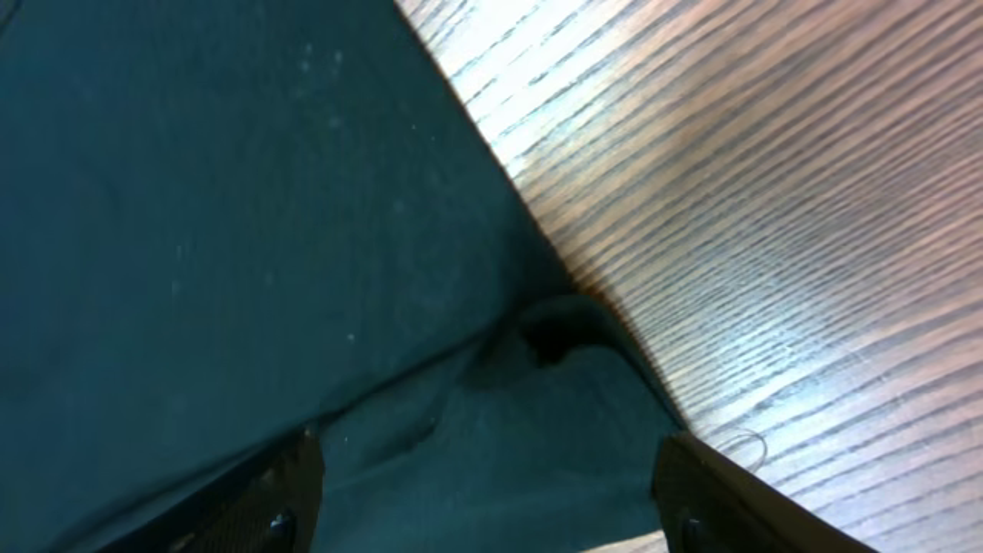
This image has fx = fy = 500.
The black fabric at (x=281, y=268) — depth?
A) 6.0 cm
B) 11.4 cm
C) 21.6 cm
Answer: C) 21.6 cm
Is the black fabric left or right of the robot hand?
A) left
B) right
Answer: A) left
